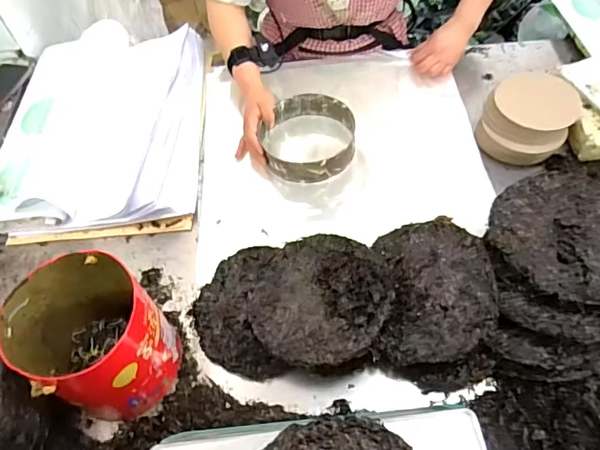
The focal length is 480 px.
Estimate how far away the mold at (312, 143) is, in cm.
88.6
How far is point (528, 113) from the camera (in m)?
0.804
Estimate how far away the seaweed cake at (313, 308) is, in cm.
66.4
